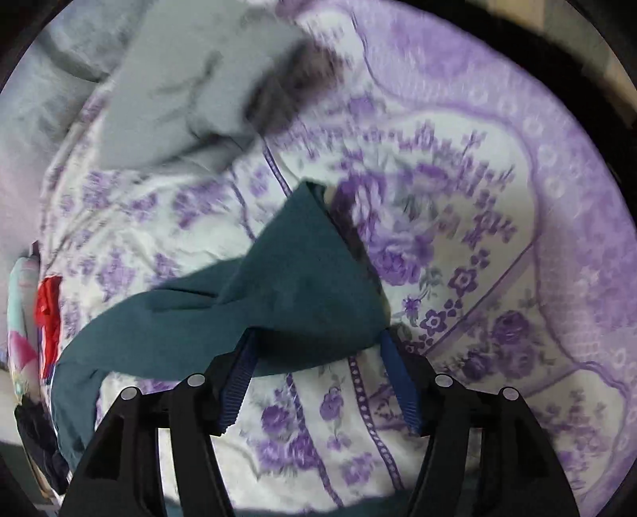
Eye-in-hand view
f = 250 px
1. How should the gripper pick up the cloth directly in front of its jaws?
Pinch a raised fold of the cloth gently and lift slowly so the sheet underneath isn't caught too.
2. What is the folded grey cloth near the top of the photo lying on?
It is lying on the fabric with the floral print.
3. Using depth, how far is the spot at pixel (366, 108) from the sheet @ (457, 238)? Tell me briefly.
Somewhere around 12.1cm.
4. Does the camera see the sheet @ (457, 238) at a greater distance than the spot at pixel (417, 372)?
Yes.
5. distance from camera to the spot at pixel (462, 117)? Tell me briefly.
Estimated at 11.9cm.
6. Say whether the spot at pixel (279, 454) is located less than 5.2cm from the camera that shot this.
No.
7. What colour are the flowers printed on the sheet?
The printed flowers are purple.
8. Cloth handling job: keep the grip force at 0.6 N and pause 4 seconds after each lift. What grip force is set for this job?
0.6 N
